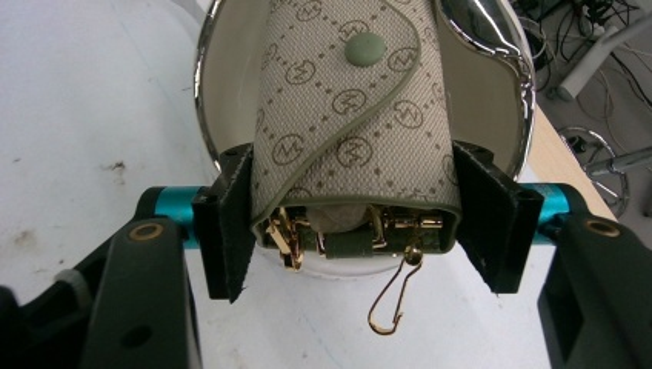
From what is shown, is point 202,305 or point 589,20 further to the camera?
point 589,20

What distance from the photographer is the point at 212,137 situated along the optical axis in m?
0.112

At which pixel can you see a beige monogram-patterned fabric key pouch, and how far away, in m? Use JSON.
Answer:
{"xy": [354, 131], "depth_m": 0.088}

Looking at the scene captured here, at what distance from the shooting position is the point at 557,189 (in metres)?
0.084

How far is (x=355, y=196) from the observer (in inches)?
3.25

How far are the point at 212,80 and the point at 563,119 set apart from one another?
1.484 m

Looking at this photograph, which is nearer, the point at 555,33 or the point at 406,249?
the point at 406,249

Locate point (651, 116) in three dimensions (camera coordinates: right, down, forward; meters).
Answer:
(1.398, -0.292, 1.429)

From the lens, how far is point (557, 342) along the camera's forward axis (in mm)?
69

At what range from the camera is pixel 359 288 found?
193 mm

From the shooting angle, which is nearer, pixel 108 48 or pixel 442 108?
pixel 442 108

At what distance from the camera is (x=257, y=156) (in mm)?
93

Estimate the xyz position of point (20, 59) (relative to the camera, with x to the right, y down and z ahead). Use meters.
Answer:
(-0.158, -0.065, 0.173)

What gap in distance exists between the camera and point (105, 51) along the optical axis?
7.32 inches

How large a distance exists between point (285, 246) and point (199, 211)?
0.087 feet

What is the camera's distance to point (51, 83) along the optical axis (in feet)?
0.569

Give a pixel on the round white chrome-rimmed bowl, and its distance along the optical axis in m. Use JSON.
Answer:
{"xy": [231, 99], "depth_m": 0.131}

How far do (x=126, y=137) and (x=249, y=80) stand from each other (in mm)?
88

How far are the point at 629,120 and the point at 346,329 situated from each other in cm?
175.9
